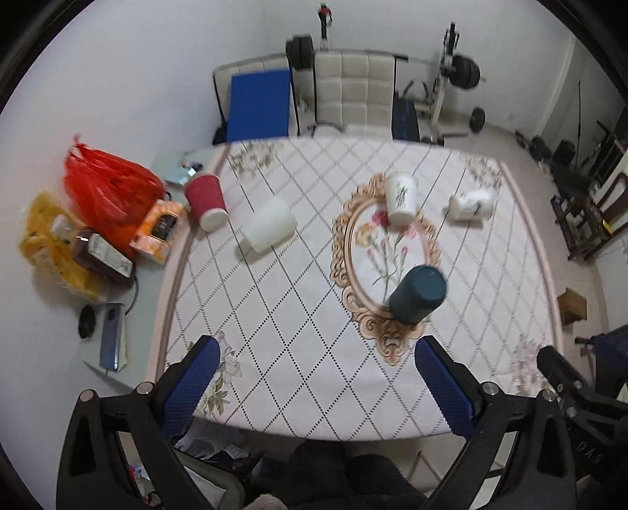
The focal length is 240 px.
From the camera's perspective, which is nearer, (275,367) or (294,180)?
(275,367)

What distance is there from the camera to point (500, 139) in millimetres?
1787

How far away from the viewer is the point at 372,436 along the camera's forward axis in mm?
297

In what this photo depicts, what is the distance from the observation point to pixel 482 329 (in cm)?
35.4

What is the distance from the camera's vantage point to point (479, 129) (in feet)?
5.677

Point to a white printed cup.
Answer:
[400, 198]

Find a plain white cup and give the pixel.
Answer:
[269,230]

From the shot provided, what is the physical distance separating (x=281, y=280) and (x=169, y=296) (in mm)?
236

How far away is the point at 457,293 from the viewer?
0.389 meters

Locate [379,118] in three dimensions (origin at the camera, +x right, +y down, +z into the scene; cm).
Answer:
(32.7, -76.4, 105.0)

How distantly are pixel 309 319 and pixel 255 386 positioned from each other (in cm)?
14.3

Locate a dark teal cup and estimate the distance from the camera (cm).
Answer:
(417,293), 29.1 cm

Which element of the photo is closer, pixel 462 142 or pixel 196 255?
pixel 196 255

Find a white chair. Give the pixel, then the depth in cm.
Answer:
[353, 92], 95.4 cm

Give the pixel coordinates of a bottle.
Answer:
(103, 255)

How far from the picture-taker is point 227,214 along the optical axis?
463 mm

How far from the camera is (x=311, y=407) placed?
1.068ft

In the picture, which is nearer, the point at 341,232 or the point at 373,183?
the point at 341,232

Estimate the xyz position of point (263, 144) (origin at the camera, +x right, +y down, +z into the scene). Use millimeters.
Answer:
(-146, -338, 601)

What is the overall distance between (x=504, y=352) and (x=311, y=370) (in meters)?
0.362

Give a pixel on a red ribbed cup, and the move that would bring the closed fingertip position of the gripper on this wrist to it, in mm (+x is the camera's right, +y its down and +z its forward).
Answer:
(206,200), offset (-220, -167, 307)

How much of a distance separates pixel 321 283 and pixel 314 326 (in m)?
0.075

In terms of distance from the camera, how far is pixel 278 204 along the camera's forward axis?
0.410 metres
